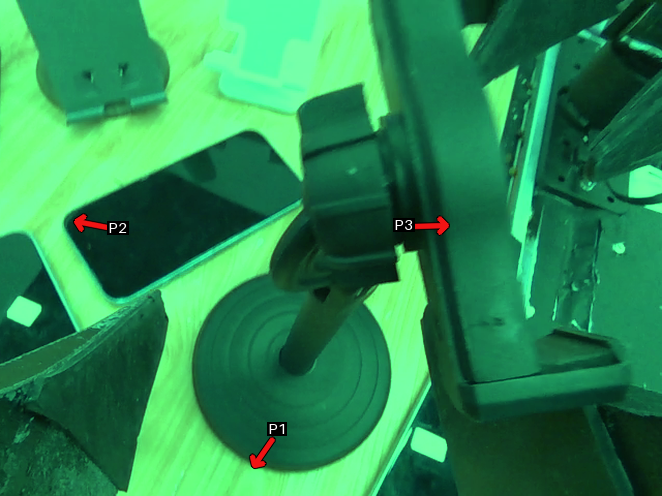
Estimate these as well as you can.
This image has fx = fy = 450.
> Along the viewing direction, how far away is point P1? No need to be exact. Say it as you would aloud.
Two hundred thirty-one millimetres.
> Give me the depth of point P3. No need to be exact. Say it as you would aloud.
Sixty-three millimetres.
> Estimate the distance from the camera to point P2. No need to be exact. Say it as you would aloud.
Two hundred sixty-one millimetres.
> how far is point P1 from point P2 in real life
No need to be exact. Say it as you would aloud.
One hundred seventy-seven millimetres.
